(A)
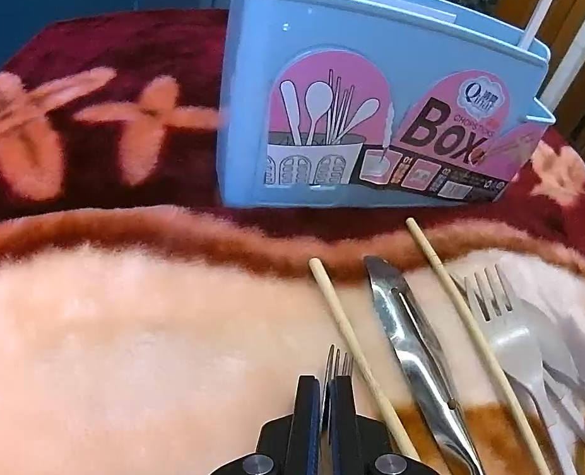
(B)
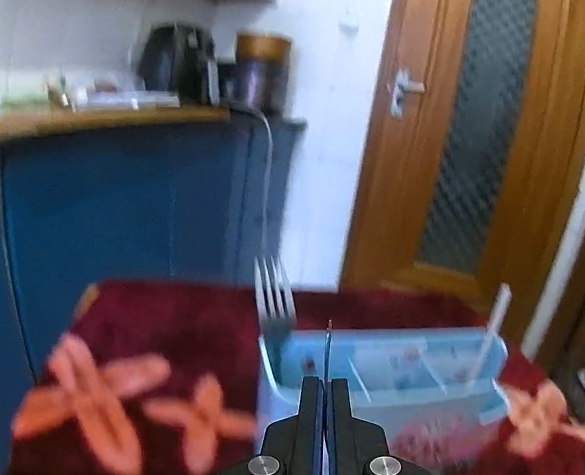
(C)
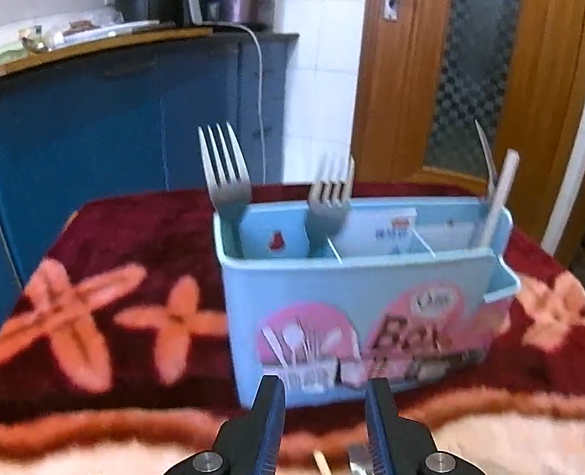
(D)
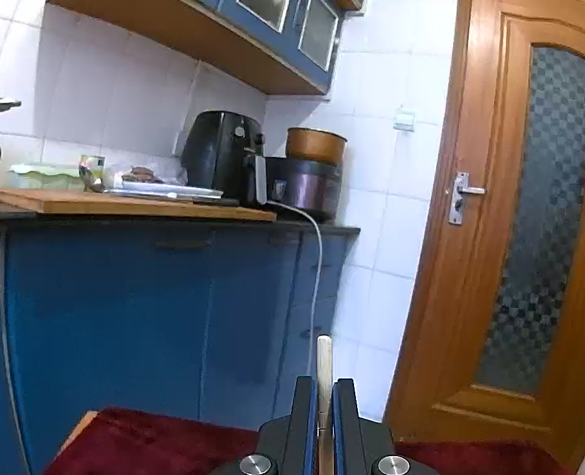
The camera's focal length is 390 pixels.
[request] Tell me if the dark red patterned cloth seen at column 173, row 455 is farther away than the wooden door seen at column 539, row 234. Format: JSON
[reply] {"answer": false}
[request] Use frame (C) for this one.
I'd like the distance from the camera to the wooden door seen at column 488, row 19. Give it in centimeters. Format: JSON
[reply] {"answer_cm": 107.5}
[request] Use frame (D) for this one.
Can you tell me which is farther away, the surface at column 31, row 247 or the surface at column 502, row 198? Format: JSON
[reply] {"answer": "surface at column 502, row 198"}
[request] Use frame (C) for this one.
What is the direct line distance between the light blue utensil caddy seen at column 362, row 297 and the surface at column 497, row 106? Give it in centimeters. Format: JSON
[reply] {"answer_cm": 134.2}
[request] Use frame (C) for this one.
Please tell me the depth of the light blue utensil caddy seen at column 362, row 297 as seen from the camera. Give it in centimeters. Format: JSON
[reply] {"answer_cm": 18.7}
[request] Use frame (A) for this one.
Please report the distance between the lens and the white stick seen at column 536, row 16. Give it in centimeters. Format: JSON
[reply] {"answer_cm": 18.6}
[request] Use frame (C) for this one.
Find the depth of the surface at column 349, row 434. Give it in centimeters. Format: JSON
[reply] {"answer_cm": 20.4}
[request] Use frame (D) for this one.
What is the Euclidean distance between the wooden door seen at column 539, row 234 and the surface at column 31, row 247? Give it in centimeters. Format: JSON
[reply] {"answer_cm": 135.9}
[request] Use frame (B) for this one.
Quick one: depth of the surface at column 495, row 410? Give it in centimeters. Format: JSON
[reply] {"answer_cm": 24.8}
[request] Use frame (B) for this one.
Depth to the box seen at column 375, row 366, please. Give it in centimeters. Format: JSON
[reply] {"answer_cm": 26.5}
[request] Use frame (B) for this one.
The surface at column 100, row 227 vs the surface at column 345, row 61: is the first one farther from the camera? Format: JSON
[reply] {"answer": false}
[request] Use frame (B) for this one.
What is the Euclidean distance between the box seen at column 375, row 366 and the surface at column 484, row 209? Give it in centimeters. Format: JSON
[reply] {"answer_cm": 128.1}
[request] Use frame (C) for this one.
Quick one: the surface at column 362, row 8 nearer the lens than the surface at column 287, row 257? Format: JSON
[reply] {"answer": false}
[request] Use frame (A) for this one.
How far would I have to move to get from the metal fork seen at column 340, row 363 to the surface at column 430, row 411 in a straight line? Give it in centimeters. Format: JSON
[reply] {"answer_cm": 3.9}
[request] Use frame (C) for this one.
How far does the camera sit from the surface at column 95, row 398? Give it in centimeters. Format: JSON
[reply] {"answer_cm": 21.9}
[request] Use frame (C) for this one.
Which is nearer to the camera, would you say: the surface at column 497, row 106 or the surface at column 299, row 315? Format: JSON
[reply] {"answer": "surface at column 299, row 315"}
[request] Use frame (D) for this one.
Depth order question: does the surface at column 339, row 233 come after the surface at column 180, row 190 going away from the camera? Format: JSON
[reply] {"answer": true}
